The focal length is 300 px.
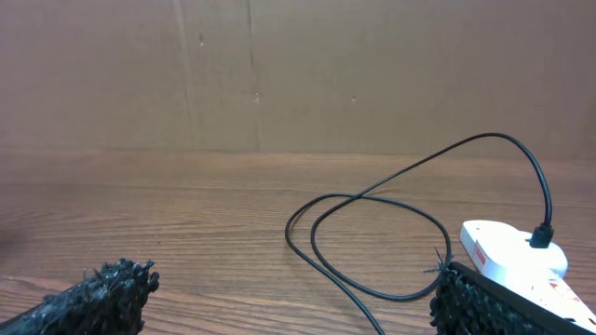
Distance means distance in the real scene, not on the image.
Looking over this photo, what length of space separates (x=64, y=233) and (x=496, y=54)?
740mm

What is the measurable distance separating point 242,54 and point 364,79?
23.8 cm

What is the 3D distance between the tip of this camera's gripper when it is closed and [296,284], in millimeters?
248

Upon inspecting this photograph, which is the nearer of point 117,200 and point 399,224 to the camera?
point 399,224

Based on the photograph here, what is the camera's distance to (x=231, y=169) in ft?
1.902

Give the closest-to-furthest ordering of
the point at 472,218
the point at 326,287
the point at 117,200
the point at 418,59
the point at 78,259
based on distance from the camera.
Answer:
the point at 326,287, the point at 78,259, the point at 472,218, the point at 117,200, the point at 418,59

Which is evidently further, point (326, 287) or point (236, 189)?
point (236, 189)

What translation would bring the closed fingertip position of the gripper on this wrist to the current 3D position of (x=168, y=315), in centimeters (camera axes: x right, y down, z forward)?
(-12.5, 11.2, 20.0)

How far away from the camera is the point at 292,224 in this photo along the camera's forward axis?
0.418 meters

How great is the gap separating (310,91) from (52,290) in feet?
1.597

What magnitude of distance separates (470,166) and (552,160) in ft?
0.536

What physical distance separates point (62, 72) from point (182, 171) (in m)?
0.359

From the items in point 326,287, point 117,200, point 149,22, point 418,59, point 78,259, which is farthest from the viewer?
point 149,22

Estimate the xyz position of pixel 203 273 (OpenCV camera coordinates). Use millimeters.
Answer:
(-105, 122, 343)

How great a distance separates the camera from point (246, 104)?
0.620 m

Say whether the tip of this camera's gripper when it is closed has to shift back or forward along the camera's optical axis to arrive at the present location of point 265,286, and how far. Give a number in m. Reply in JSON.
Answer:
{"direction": "forward", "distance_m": 0.229}

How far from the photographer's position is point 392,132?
0.602m

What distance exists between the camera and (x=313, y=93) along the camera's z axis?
0.592m

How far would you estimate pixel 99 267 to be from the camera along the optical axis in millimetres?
356

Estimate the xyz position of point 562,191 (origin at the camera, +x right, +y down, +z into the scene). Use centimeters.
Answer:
(42.1, 4.0, 47.2)

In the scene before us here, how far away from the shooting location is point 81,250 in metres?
0.383

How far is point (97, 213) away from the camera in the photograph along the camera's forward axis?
18.07 inches

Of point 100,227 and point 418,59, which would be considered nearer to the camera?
point 100,227

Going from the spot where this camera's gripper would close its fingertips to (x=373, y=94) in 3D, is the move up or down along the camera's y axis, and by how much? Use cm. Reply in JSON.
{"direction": "up", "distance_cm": 17.2}

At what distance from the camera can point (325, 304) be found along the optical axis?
30.1 centimetres

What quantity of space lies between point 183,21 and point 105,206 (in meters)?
0.362

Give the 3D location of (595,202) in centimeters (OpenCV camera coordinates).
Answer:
(44.3, 5.4, 44.3)
